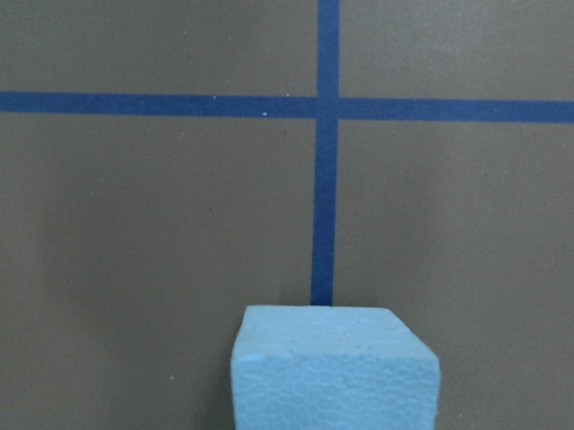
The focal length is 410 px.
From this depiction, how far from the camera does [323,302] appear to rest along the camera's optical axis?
0.18 m

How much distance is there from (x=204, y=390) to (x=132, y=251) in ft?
0.23

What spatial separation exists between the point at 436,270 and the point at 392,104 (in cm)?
7.7

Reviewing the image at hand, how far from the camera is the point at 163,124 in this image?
0.19 meters

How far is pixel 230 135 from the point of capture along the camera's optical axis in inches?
7.43

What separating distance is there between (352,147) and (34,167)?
147 millimetres

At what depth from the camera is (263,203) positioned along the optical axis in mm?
187

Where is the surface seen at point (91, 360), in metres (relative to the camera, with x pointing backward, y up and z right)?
(-0.188, -0.067, -0.089)

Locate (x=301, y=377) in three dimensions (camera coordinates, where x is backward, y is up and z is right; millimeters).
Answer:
(-120, -48, 4)

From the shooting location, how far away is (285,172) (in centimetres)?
18.7

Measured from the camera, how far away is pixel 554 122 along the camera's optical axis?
185 millimetres

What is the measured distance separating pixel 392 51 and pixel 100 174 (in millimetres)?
145

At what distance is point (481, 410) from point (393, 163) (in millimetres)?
116

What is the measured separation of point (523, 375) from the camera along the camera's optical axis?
0.597 feet

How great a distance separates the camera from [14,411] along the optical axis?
18.9 centimetres

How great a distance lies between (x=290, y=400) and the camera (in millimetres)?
120

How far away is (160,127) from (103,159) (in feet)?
0.10

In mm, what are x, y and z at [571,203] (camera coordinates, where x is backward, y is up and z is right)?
(-184, 4, 127)
